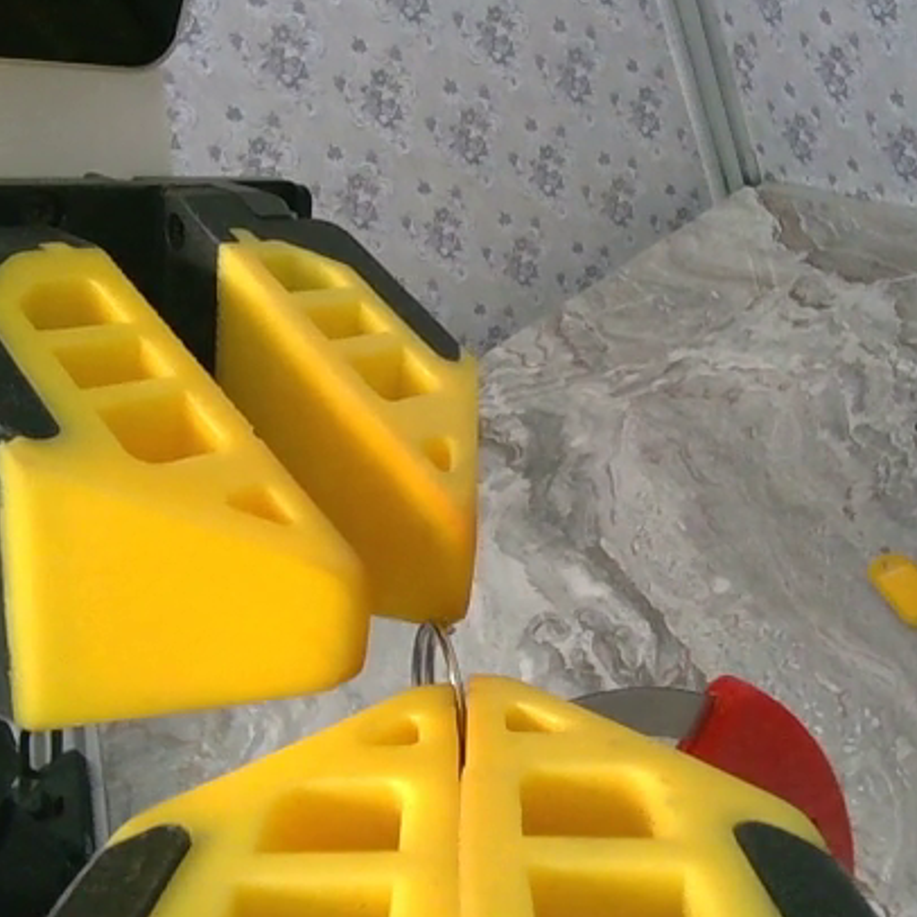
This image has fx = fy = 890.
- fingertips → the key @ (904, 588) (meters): 0.404
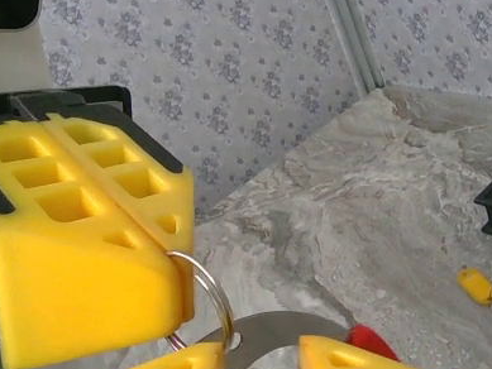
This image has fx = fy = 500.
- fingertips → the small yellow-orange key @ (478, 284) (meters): 0.418
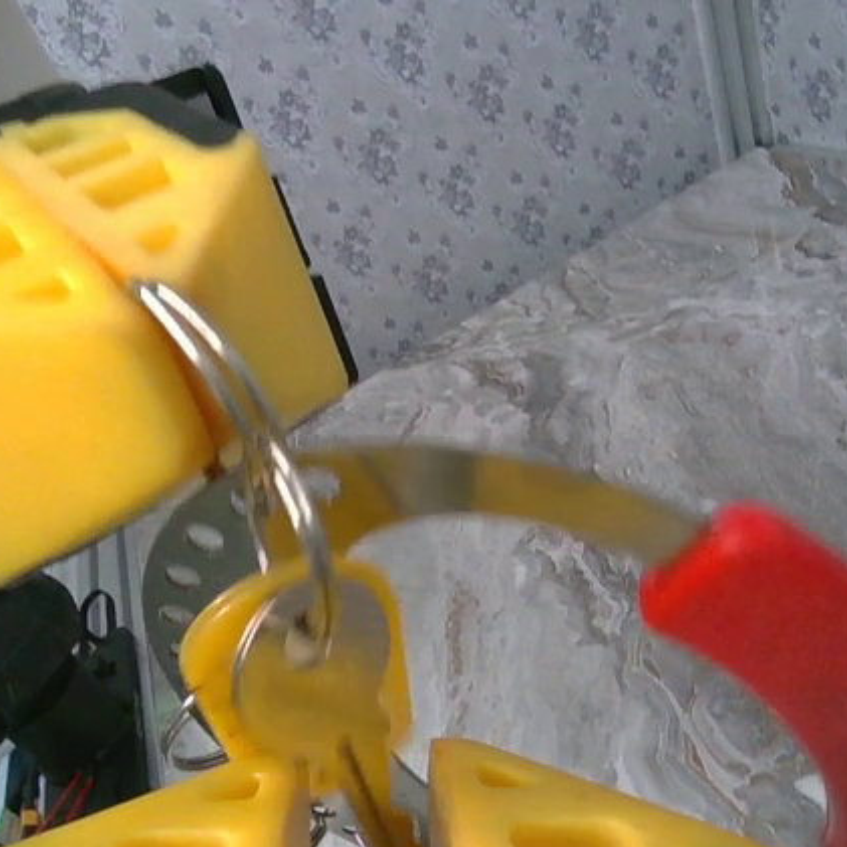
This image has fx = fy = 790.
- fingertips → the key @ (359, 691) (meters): 0.013
